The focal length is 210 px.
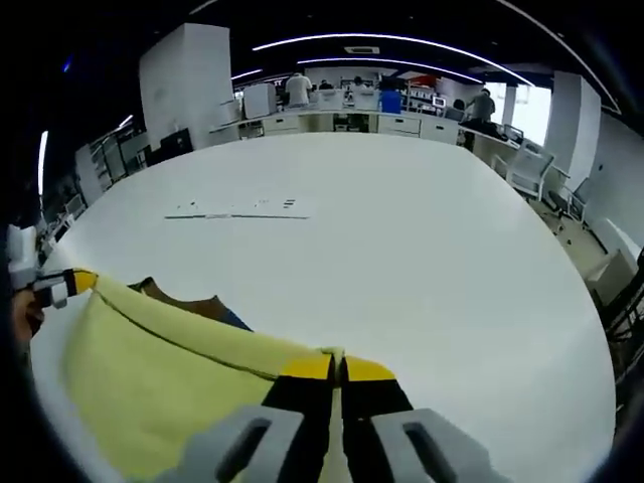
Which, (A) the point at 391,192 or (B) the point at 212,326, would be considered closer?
(B) the point at 212,326

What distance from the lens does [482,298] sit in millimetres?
161

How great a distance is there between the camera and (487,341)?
0.13 metres

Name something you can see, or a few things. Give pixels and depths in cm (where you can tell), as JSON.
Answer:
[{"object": "garment", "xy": [161, 382]}, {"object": "brown template", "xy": [185, 305], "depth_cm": 16.3}, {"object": "strip", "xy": [252, 216], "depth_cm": 27.4}]

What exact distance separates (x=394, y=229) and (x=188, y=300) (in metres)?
0.24

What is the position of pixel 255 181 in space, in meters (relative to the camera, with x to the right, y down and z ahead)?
(-0.153, -0.148, 0.370)

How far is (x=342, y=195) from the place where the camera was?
0.30m

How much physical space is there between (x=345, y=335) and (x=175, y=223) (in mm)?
328

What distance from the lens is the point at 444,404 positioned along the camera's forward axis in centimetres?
10.2

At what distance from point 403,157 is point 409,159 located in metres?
0.02

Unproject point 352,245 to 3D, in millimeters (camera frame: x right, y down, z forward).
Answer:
(19, -14, 221)

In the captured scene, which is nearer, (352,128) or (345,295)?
(345,295)

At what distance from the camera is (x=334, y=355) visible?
114 mm

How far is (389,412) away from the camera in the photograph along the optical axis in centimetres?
6.1

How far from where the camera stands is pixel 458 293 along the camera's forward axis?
0.553 ft

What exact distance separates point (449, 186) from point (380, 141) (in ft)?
1.14

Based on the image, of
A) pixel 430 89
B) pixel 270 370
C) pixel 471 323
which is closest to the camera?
pixel 270 370

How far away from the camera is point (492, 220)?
0.26m
